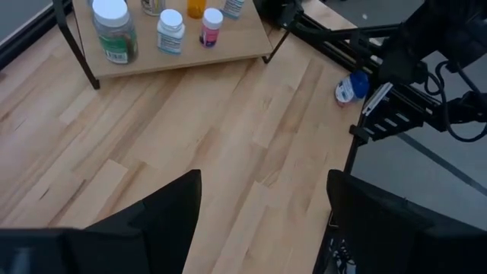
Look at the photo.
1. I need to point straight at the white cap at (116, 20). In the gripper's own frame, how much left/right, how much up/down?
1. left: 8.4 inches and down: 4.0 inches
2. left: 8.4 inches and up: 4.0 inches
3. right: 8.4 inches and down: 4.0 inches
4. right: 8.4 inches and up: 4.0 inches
2.
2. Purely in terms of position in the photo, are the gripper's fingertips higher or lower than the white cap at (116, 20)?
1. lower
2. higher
1.
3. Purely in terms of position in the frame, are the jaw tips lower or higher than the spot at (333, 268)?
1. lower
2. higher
2.
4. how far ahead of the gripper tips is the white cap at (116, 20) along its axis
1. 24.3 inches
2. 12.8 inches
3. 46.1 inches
2.
